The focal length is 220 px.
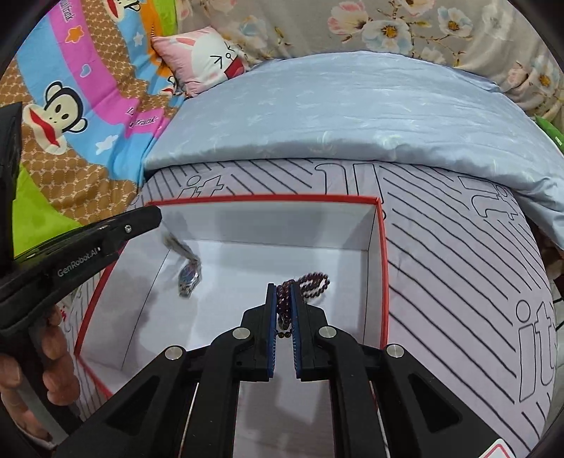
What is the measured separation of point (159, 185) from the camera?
1.146ft

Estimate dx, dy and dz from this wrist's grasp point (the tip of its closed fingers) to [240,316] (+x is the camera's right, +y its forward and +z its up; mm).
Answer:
(-38, 47, -32)

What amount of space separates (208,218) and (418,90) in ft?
1.87

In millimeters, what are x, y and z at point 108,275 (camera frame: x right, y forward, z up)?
(-168, 159, -37)

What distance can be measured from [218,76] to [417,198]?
86.3cm

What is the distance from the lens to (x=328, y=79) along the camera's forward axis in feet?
1.54

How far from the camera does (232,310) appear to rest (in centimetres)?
18.1

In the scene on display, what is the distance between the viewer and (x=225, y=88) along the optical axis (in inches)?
23.71

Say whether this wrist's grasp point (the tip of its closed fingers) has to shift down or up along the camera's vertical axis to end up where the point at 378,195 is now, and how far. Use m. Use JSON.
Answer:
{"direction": "up", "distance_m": 0.084}

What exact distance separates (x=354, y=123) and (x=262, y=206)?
0.707ft

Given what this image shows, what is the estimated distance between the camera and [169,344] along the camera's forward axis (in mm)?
168

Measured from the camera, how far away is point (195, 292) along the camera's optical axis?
0.20 meters

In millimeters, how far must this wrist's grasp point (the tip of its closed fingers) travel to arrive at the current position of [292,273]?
63

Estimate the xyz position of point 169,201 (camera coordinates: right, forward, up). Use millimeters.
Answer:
(-113, 196, 36)

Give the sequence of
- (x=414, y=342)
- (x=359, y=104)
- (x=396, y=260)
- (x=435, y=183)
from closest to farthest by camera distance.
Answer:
(x=414, y=342), (x=396, y=260), (x=435, y=183), (x=359, y=104)

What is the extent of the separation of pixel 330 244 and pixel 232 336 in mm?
141

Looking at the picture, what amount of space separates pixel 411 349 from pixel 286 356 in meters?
0.10

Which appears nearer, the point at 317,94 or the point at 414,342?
the point at 414,342

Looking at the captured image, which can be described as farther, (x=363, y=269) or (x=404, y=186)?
(x=404, y=186)

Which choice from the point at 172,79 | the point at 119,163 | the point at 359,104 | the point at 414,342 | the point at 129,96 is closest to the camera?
the point at 414,342

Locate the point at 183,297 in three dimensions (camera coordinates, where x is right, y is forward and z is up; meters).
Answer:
(-0.100, 0.198, -0.061)

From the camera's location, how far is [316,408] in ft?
0.39

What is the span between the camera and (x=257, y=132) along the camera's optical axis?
1.017 ft

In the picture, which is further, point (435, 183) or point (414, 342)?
point (435, 183)

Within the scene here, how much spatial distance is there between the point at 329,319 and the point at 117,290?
202 millimetres

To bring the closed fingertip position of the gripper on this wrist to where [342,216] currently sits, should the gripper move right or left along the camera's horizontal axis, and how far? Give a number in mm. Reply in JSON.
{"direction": "right", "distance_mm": 44}

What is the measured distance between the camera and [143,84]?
0.47 m
